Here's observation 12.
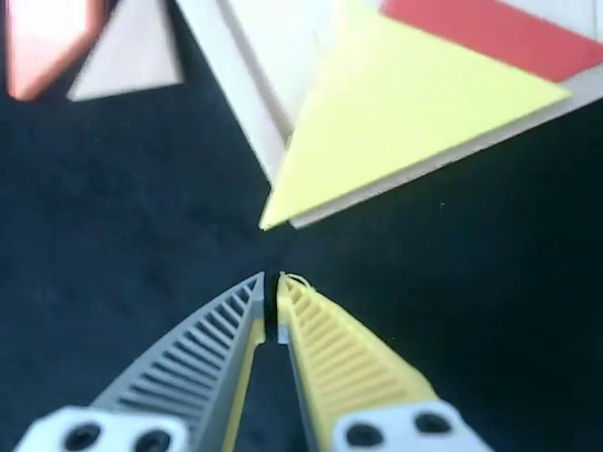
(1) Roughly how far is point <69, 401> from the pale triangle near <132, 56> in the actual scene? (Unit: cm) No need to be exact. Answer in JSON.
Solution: {"value_cm": 14}
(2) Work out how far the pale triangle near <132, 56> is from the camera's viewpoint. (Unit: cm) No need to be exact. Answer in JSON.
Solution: {"value_cm": 13}
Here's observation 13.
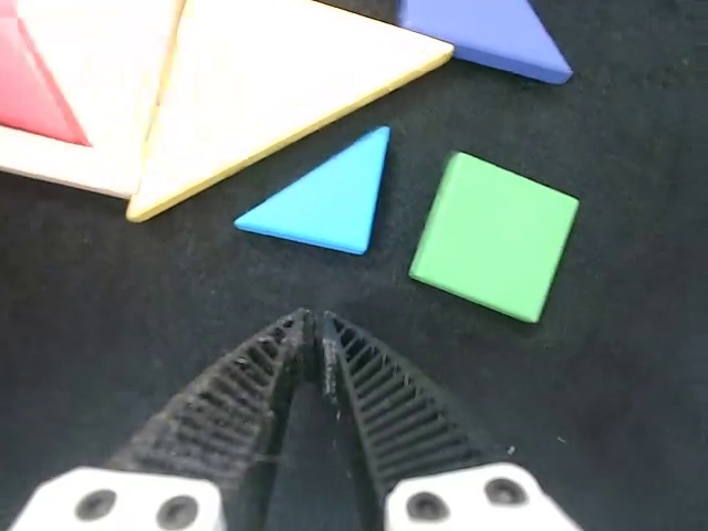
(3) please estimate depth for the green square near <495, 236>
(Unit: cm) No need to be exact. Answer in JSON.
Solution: {"value_cm": 13}
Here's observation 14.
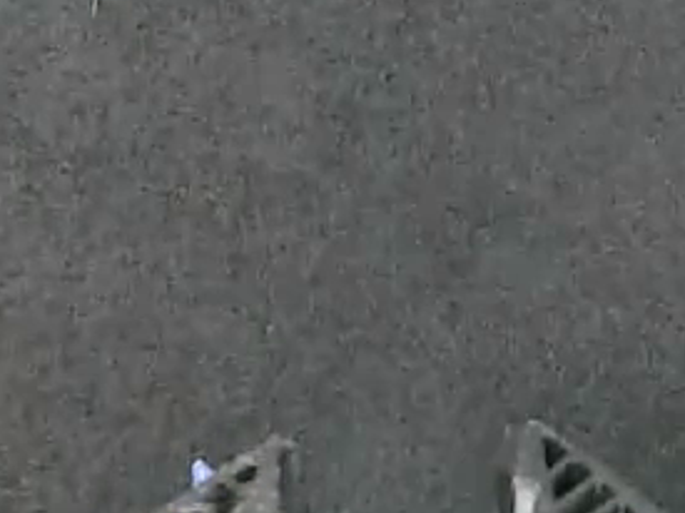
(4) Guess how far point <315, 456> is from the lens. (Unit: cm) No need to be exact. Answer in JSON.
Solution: {"value_cm": 18}
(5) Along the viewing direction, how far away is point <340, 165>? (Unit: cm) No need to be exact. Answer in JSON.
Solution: {"value_cm": 19}
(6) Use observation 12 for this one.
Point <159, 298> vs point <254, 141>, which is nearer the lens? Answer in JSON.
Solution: {"value": "point <254, 141>"}
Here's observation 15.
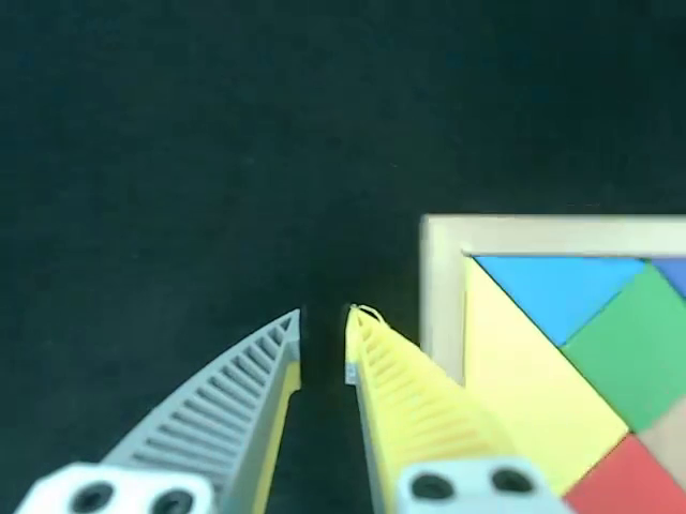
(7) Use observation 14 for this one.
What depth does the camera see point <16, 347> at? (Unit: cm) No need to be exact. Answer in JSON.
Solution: {"value_cm": 18}
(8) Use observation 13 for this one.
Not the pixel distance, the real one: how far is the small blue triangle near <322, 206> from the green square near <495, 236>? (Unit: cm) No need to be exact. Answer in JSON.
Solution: {"value_cm": 5}
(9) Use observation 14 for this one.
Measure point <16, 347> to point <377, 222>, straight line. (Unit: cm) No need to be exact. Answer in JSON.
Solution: {"value_cm": 6}
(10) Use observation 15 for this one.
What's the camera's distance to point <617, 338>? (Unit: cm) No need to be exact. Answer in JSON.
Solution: {"value_cm": 15}
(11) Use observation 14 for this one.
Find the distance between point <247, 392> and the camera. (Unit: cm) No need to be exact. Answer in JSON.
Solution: {"value_cm": 18}
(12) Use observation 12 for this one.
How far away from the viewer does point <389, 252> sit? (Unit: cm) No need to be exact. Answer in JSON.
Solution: {"value_cm": 15}
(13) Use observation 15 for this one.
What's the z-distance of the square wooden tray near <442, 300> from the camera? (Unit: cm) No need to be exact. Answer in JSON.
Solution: {"value_cm": 15}
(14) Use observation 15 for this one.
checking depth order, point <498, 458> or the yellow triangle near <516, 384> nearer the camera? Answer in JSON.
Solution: {"value": "point <498, 458>"}
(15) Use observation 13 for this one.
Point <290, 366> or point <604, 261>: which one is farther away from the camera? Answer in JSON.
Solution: {"value": "point <604, 261>"}
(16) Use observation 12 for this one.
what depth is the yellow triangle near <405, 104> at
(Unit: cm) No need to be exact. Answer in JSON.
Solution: {"value_cm": 12}
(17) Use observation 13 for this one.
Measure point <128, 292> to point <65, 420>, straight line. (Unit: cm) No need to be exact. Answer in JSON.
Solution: {"value_cm": 4}
